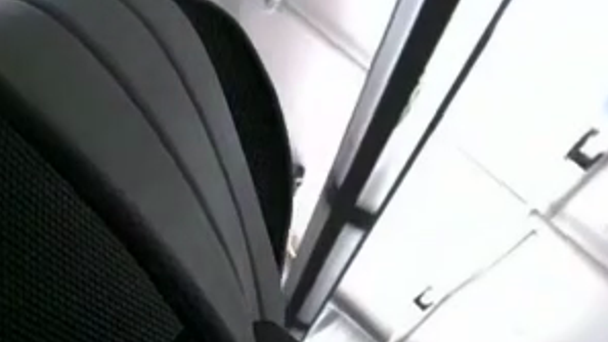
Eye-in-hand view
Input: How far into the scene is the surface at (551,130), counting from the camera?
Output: ~8.7 ft
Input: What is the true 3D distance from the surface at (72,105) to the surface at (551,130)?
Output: ~9.0 ft
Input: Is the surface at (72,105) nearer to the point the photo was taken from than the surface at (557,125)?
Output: Yes
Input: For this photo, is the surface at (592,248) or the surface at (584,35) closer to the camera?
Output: The surface at (584,35)
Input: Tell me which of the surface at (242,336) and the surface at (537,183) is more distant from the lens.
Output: The surface at (537,183)
